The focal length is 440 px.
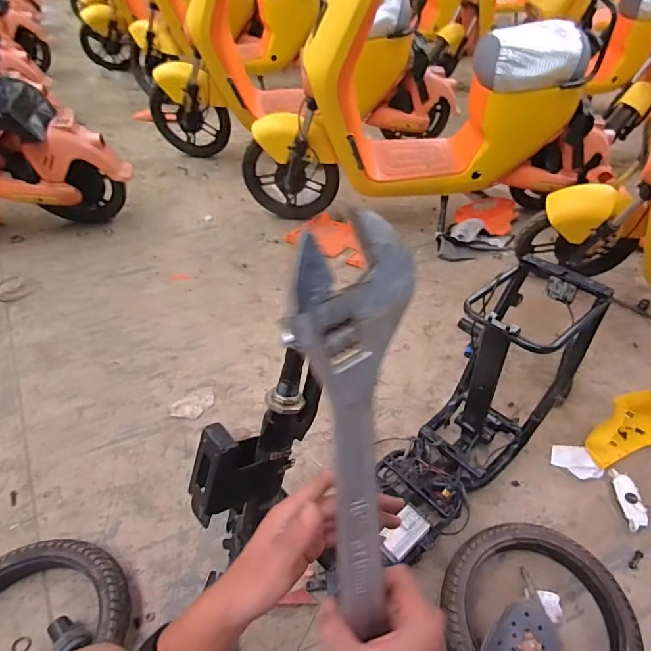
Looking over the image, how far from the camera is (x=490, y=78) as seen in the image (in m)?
1.467

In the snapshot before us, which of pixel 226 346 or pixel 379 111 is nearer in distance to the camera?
pixel 226 346

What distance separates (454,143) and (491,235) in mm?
390

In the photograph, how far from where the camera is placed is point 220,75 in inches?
80.90

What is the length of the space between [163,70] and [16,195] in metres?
0.843

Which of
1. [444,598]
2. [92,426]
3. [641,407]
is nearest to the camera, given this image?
[444,598]

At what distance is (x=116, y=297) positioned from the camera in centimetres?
156.3

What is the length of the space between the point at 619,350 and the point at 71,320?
5.694 feet

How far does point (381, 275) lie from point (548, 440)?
3.315 ft

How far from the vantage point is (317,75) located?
1.457 m

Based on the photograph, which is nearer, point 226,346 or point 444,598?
point 444,598

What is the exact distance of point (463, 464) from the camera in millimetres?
969

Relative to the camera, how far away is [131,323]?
4.822 feet

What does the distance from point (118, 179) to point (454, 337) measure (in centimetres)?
139.2

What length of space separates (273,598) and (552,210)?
1.397m

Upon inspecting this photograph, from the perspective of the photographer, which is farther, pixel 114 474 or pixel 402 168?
pixel 402 168

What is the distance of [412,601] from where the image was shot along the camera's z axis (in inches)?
11.67

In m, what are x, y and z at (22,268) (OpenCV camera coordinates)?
(-1.026, -0.182, 1.646)

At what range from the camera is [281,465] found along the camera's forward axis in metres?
0.518

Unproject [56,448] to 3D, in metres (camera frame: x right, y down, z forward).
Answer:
(-0.649, 0.309, 1.122)

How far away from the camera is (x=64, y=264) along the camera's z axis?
1.681 metres

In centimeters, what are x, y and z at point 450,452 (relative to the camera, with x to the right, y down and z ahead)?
(30.2, 30.7, 99.2)

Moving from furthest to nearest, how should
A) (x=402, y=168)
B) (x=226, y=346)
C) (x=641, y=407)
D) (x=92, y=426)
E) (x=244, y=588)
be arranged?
(x=402, y=168)
(x=226, y=346)
(x=92, y=426)
(x=641, y=407)
(x=244, y=588)
